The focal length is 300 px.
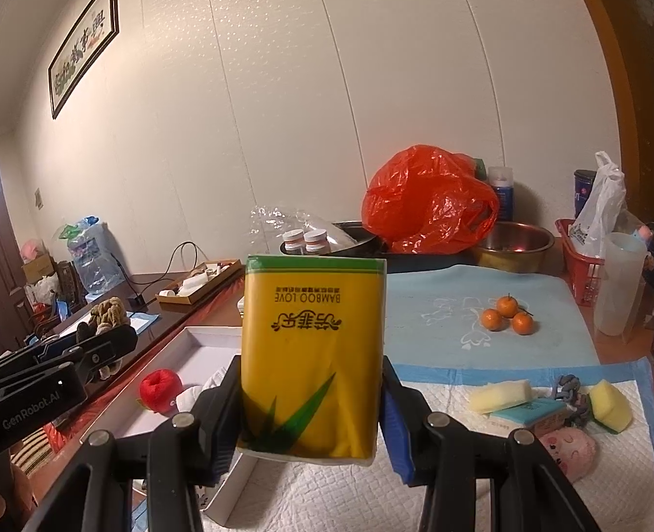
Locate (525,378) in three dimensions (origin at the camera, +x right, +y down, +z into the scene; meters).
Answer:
(0.253, 0.135, 0.299)

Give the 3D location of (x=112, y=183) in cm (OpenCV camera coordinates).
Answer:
(-114.1, -46.6, 127.8)

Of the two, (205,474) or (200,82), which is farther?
(200,82)

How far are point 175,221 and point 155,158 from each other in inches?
11.87

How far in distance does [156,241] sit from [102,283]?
52.8 centimetres

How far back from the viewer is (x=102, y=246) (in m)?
1.418

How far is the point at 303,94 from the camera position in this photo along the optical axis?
77.8cm

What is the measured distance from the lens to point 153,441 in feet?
0.192

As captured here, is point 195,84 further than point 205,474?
Yes

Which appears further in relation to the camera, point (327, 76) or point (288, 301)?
point (327, 76)

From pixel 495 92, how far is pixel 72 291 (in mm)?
3088

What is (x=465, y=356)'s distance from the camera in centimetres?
37.1

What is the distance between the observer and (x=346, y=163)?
0.826m

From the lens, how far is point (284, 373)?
0.094 m

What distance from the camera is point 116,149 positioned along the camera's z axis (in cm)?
116.5

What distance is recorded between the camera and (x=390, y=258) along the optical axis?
23.87 inches

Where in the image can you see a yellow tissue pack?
(311, 359)

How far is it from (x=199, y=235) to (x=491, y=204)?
1.069m
